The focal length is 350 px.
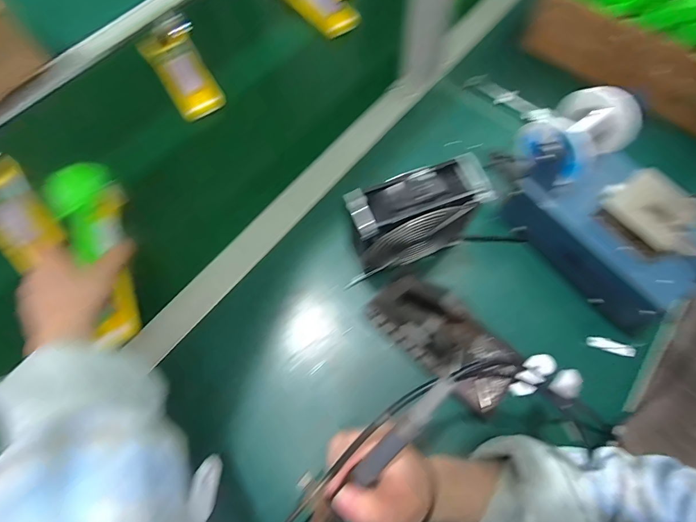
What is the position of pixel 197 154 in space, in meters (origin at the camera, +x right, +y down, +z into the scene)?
(-0.217, -0.155, 0.514)

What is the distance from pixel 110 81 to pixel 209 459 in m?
0.496

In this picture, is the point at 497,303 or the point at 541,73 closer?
the point at 497,303

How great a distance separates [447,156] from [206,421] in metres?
0.412

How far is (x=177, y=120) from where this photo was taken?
1.639 feet

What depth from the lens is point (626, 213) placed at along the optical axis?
319 millimetres

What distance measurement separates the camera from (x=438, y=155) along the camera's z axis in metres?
0.463

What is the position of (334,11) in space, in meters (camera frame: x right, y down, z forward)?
(-0.021, -0.398, 0.562)

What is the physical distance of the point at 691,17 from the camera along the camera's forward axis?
39.1cm

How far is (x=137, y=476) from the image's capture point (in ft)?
0.671

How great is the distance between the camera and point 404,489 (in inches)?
9.74

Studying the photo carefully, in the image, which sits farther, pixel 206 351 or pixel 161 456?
pixel 206 351

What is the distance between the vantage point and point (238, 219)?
54.1 centimetres

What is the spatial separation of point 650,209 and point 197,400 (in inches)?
18.24

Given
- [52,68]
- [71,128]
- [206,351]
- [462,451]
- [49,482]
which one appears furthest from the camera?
[52,68]

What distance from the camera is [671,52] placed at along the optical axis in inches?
16.06

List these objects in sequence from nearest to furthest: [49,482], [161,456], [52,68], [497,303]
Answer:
1. [49,482]
2. [161,456]
3. [497,303]
4. [52,68]

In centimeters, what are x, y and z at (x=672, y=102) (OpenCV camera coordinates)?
(42.6, -20.8, 45.6)

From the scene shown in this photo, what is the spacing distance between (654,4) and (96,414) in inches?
26.61

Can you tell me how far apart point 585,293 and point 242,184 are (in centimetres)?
47.5

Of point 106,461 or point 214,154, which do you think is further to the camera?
point 214,154

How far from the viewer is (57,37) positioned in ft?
2.732

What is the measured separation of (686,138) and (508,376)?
0.439m
